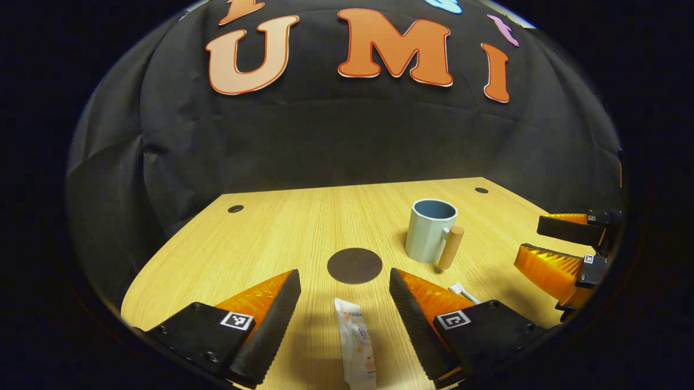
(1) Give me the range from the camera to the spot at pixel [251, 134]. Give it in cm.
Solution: approx. 46 cm
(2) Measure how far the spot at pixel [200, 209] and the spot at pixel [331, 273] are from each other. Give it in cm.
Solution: approx. 55 cm
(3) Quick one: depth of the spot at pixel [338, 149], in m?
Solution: approx. 0.51 m
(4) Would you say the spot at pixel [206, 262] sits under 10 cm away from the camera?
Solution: no
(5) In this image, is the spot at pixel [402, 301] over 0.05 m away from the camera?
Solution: yes
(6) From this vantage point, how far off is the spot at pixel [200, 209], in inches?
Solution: approx. 20 in
